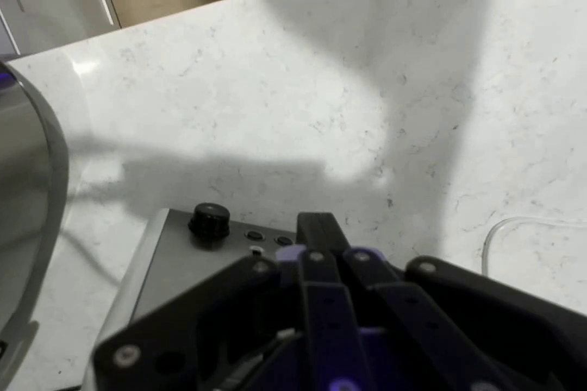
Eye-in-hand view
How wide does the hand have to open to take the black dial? approximately 2.7cm
